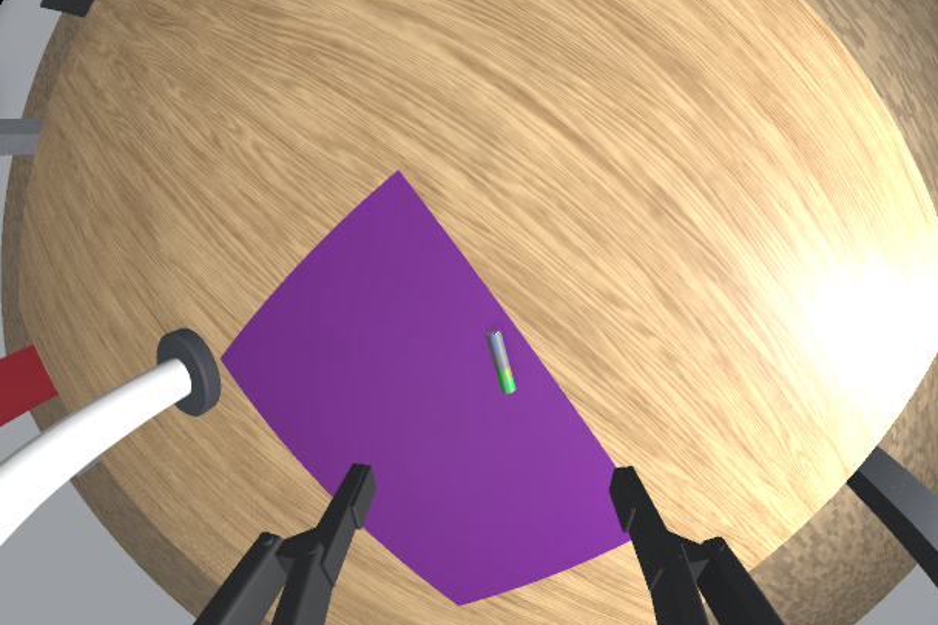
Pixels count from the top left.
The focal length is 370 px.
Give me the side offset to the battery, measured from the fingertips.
4 millimeters right
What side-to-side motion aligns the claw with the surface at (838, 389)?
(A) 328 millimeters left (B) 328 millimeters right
(B)
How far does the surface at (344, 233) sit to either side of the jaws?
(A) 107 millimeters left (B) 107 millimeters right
(A)
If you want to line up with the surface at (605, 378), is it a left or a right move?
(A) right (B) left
(A)
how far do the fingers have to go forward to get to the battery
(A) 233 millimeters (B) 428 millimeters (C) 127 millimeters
(C)
